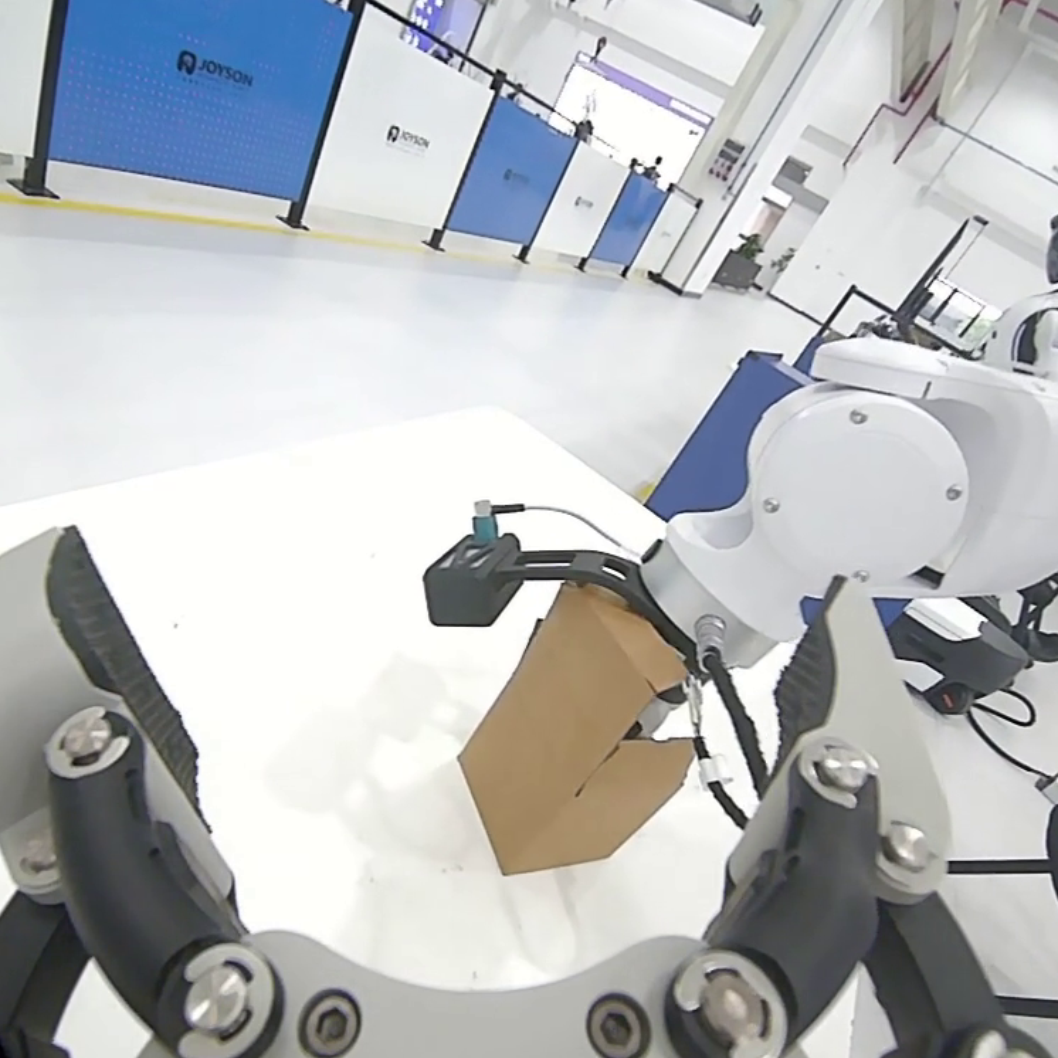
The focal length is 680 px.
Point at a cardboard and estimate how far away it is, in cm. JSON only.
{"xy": [559, 783], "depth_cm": 34.8}
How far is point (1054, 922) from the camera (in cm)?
172.7
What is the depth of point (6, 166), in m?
2.524
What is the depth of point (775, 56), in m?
4.776
